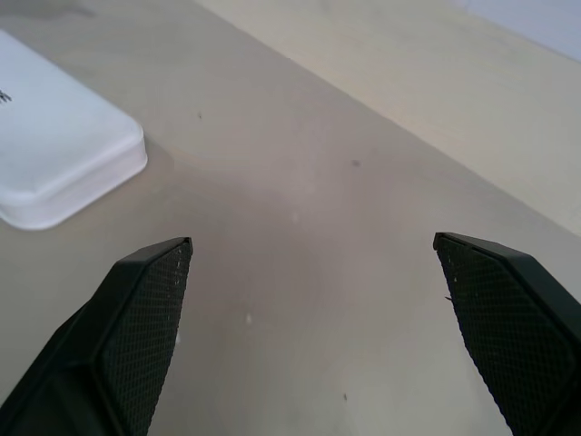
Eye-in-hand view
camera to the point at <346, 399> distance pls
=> Estimated at 12.5 centimeters.
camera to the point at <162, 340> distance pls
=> Estimated at 7.8 centimeters.
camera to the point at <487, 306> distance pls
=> Estimated at 7.7 centimeters.
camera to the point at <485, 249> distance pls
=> Estimated at 8.0 centimeters.
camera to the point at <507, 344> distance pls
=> Estimated at 7.0 centimeters.
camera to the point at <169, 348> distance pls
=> Estimated at 8.2 centimeters.
